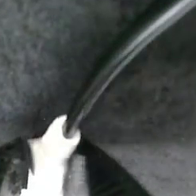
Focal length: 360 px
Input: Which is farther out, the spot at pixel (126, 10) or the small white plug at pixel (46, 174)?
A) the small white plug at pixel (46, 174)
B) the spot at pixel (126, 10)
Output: A)
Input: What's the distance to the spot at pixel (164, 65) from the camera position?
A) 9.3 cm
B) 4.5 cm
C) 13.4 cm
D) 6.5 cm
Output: A)
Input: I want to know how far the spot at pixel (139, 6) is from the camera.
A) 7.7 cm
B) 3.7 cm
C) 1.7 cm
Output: A)
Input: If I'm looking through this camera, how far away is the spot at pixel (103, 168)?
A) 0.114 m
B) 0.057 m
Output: A)
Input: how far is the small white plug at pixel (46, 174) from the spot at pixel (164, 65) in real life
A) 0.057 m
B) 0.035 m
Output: A)
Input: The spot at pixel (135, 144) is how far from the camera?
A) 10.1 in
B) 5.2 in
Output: B)
